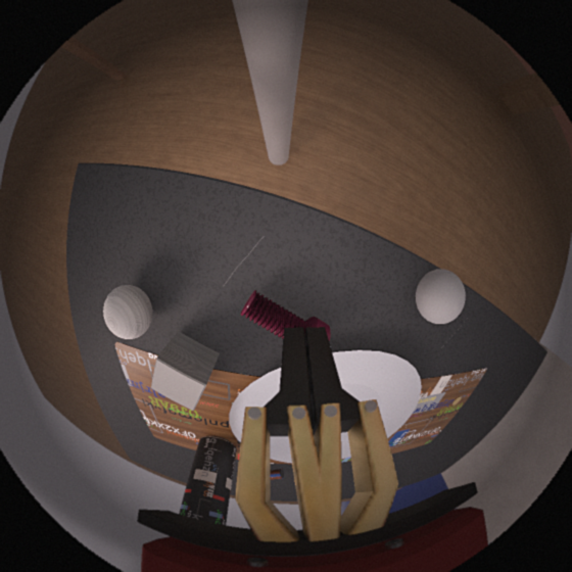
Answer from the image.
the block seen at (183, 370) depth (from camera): 4.8 inches
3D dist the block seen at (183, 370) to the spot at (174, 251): 3.4 inches
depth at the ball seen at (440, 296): 4.4 inches
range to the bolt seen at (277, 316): 5.0 inches
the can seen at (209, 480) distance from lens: 5.6 inches
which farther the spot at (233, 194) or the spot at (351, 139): The spot at (351, 139)
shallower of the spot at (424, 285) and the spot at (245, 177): The spot at (424, 285)
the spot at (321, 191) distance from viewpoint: 33.4 inches
